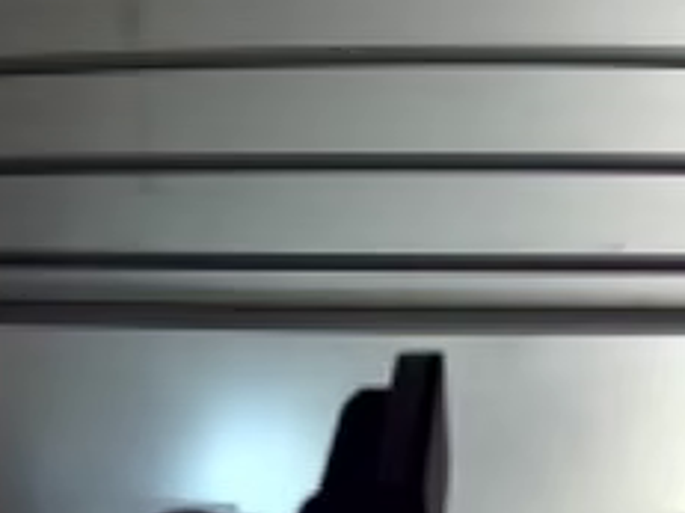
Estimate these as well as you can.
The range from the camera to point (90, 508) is 60.9 cm.
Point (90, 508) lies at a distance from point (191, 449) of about 7.7 cm.
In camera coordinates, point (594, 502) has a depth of 56.7 cm.
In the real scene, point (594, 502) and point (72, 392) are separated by 27.6 cm, point to point.
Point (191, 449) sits 58.3 cm from the camera.
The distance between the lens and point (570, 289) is 53.2 cm.
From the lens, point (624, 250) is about 51.9 cm away.
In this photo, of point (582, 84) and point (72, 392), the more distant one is point (72, 392).
